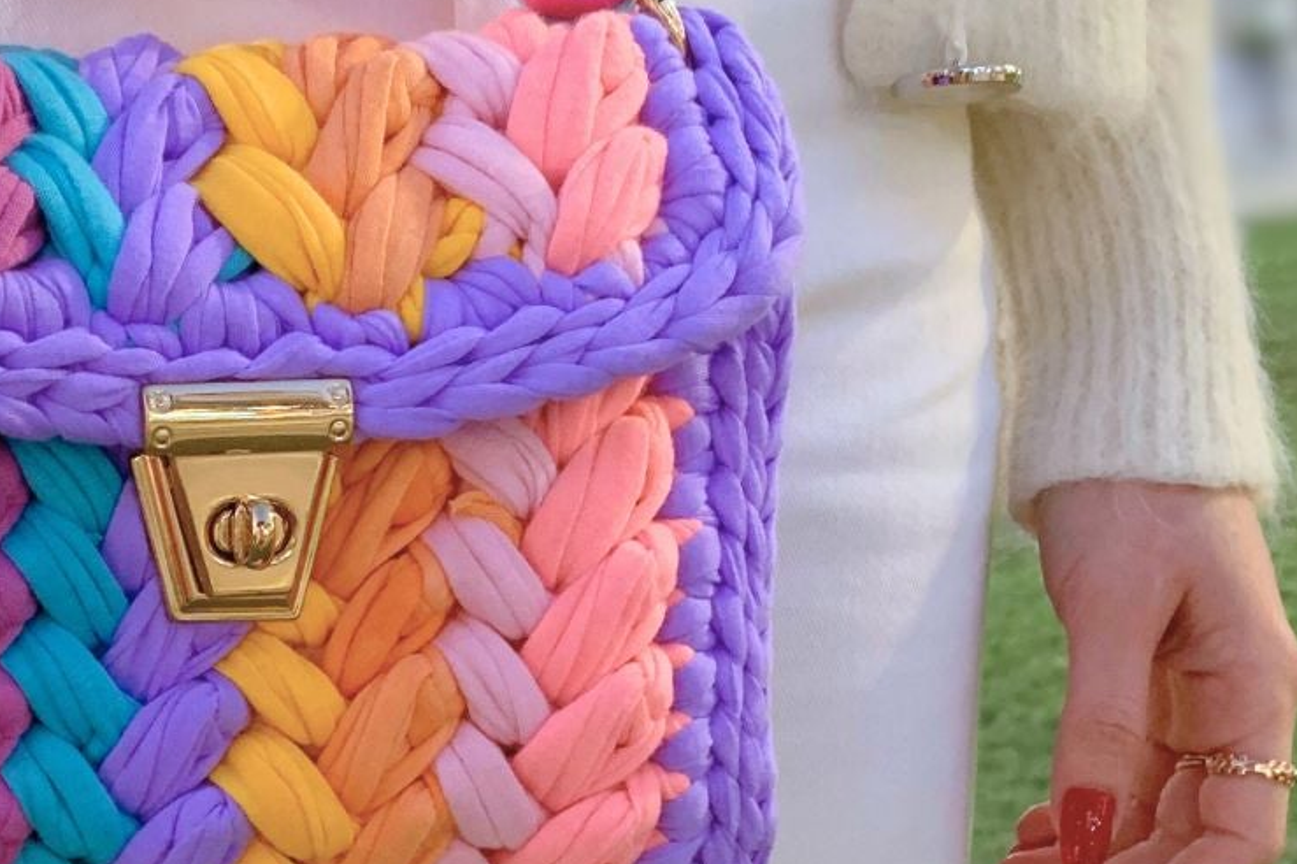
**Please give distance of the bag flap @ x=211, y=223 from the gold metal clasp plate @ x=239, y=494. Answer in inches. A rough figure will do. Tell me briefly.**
Straight-line distance, the bag flap @ x=211, y=223 to the gold metal clasp plate @ x=239, y=494: 2 in.

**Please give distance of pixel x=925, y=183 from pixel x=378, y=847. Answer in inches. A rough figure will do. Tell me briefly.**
Straight-line distance, pixel x=925, y=183 to pixel x=378, y=847: 9 in.

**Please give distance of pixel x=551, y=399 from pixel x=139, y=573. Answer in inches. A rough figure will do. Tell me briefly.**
Straight-line distance, pixel x=551, y=399 to pixel x=139, y=573: 3 in.

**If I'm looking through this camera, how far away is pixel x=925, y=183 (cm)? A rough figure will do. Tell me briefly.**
Pixel x=925, y=183 has a depth from the camera of 79 cm.

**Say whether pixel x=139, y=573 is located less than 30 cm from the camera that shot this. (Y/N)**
N

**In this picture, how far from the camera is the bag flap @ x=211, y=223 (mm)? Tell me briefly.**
Measured from the camera, the bag flap @ x=211, y=223 is 624 mm away.

